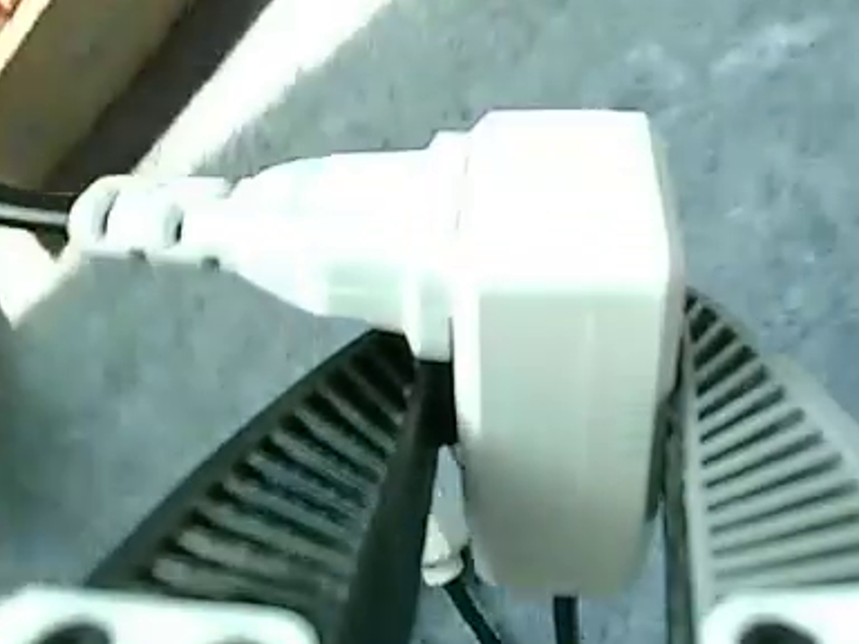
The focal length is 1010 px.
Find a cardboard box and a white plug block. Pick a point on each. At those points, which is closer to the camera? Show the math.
Cardboard box: at (1, 112), depth ≈ 26.8 cm
White plug block: at (569, 291), depth ≈ 10.1 cm
Depths: 10.1 < 26.8
Answer: white plug block
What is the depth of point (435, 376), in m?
0.114
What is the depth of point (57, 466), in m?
0.356
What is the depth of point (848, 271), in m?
0.215
